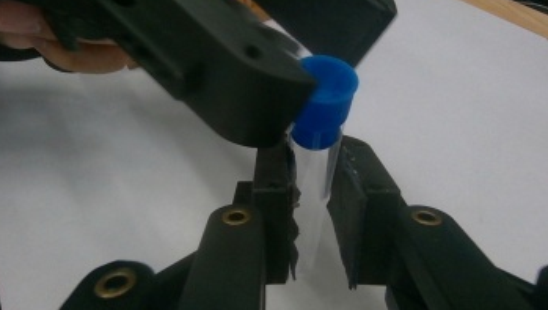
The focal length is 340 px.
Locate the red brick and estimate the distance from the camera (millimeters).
There isn't a red brick in this view.

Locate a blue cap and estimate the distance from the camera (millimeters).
(324, 99), 64 mm

